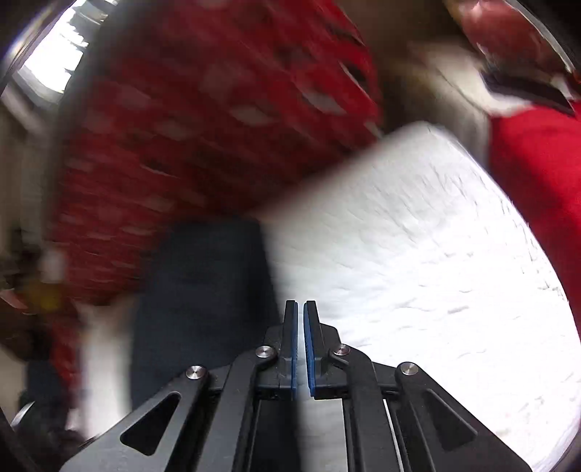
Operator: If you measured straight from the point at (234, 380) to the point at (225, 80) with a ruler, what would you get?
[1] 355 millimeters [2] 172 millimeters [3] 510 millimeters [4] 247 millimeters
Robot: [4]
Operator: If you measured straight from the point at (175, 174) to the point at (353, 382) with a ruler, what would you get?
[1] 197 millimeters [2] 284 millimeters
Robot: [2]
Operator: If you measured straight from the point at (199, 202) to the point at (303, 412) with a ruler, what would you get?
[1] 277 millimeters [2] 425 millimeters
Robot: [1]
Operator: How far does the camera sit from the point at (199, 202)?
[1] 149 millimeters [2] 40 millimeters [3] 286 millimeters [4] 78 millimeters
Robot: [3]
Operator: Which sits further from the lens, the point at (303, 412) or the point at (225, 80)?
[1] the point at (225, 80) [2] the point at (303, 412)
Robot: [1]
